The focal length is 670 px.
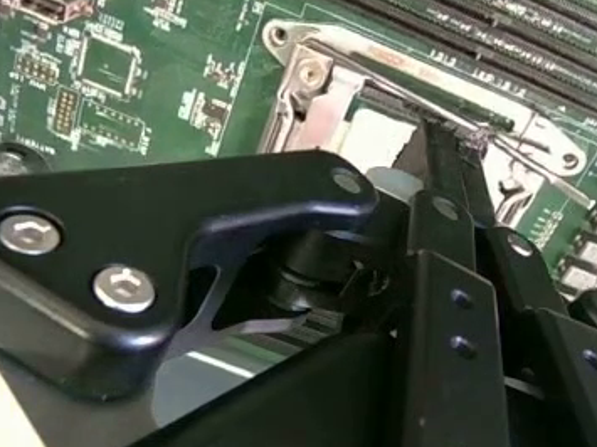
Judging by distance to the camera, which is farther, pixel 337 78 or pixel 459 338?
pixel 337 78

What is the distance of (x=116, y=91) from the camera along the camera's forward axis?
211mm

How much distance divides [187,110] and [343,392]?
0.484 ft

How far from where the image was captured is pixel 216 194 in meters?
0.096

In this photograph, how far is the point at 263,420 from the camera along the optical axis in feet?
0.231

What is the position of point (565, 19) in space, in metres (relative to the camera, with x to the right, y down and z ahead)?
(0.072, -0.055, 0.171)

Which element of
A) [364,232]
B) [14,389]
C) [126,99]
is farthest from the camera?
[126,99]

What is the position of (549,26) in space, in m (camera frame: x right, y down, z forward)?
(0.068, -0.054, 0.173)

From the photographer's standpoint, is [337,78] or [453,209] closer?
[453,209]

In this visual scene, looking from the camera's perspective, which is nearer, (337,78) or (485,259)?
(485,259)

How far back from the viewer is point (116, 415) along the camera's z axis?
0.074m

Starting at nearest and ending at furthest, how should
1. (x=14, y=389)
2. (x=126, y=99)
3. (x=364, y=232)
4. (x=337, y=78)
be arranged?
(x=14, y=389)
(x=364, y=232)
(x=337, y=78)
(x=126, y=99)

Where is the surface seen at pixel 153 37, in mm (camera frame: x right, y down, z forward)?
(-42, -54, 200)

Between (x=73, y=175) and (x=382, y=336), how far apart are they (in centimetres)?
4.5

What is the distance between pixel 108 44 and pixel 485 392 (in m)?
0.166

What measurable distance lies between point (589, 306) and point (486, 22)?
9.3cm

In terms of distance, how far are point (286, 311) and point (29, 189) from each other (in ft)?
0.144

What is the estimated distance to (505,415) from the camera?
0.240 feet

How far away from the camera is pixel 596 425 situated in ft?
0.251

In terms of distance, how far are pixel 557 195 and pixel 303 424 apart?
0.504 feet

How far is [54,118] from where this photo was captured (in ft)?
0.721

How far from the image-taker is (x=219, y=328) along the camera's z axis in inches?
4.08

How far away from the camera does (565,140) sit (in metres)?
0.190
